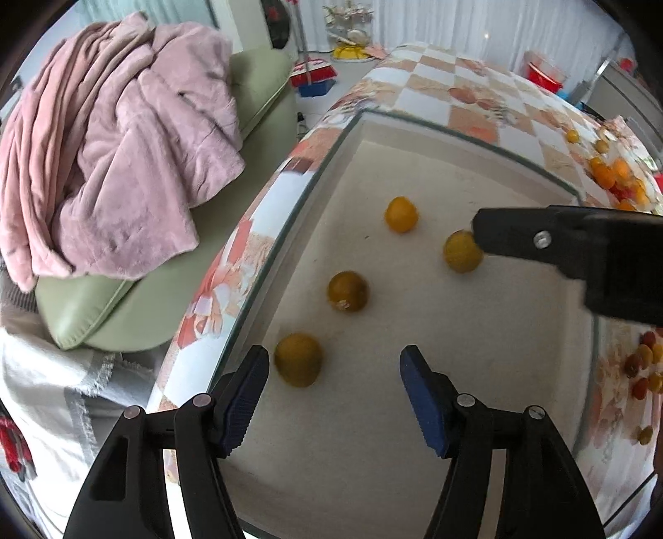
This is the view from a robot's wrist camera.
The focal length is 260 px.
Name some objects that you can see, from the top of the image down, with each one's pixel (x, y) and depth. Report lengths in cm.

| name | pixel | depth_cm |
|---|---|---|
| green chair | [269, 85] | 51.7 |
| orange round fruit | [401, 215] | 15.1 |
| orange round fruit | [462, 254] | 13.2 |
| white tray | [360, 269] | 15.7 |
| brown round fruit | [347, 291] | 13.3 |
| brown round fruit | [298, 357] | 12.1 |

